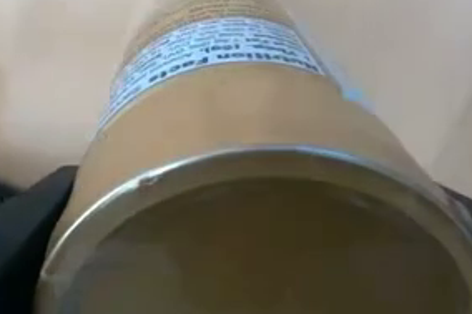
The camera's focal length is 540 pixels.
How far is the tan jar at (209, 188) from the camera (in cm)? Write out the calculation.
Actual span ≈ 4.8 cm
Edges: (73, 188), (441, 188)
Span in pixels = 441 − 73 = 368 px
Distance from the camera = focal length × actual span ÷ span in pixels = 540 × 4.8 ÷ 368 = 7.0 cm
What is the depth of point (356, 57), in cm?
22.1
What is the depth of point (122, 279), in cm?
7.3
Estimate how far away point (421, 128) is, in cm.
22.6
